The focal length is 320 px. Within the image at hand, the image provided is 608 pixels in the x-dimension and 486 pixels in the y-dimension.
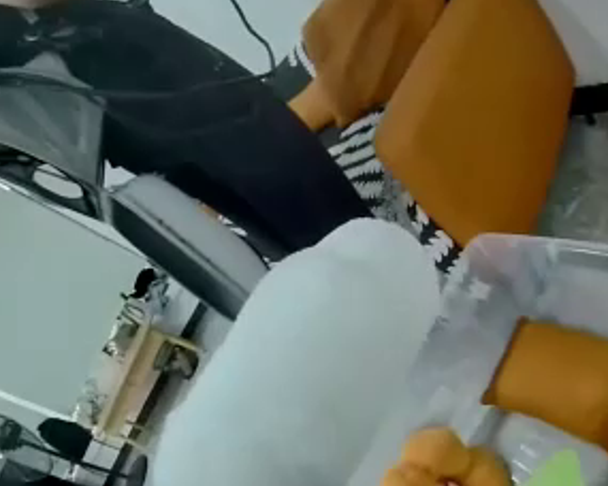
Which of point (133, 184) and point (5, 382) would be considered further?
point (5, 382)

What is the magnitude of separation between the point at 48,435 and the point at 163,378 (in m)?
1.224

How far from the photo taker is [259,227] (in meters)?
0.598

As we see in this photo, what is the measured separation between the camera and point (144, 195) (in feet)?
1.553

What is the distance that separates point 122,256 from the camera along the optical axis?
2.458 m

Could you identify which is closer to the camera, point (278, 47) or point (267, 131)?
point (267, 131)

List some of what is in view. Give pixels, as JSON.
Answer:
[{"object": "orange cushion", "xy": [592, 391]}]

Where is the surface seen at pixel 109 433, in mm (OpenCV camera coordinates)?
(-1294, 1234, 1637)

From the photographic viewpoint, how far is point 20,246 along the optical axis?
6.788 feet

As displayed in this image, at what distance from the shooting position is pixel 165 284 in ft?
8.071

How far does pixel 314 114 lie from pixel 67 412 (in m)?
3.080

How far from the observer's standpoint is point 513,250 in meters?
0.526

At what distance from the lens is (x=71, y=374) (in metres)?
2.203

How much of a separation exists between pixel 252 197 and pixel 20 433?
2.377 meters

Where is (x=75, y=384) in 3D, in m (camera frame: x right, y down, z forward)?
(-2.030, 1.175, 2.213)

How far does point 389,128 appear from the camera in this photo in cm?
50.3

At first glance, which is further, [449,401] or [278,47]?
[278,47]

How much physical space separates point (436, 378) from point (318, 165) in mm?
444
